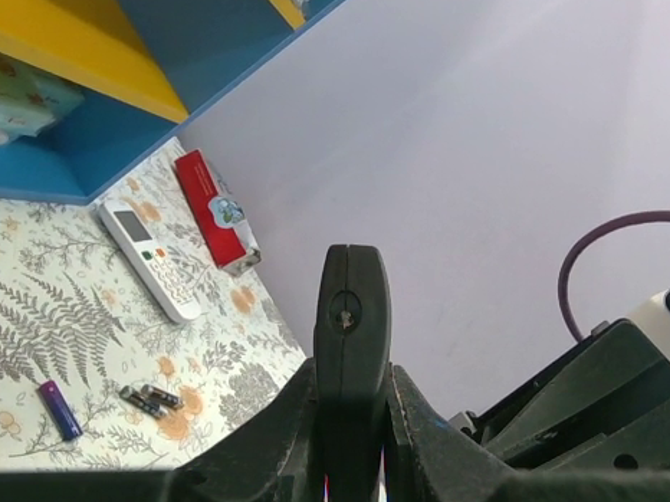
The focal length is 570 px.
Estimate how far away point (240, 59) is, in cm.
49.6
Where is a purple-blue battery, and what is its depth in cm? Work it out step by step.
Position in the image: (63, 419)
Edge pixels: (45, 382), (75, 438)
Span in pixels = √((75 − 45)² + (438 − 382)²) = 64 px
Actual span ≈ 4.3 cm
Depth = focal length × actual span / span in pixels = 570 × 4.3 / 64 = 38.3 cm
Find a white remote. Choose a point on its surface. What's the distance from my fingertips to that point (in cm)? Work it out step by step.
Where the fingertips would meet: pixel (355, 374), depth ≈ 14.9 cm
White remote: pixel (150, 261), depth ≈ 55.9 cm
Ahead = object depth − fingertip depth = 55.9 − 14.9 = 41.0 cm
Right of the fingertips ≈ -20.8 cm
Down from the fingertips ≈ -6.3 cm
Distance = √(ahead² + right² + down²) = √(41.0² + (-20.8)² + (-6.3)²) = 46.4 cm
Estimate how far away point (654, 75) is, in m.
0.759
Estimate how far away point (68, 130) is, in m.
0.532
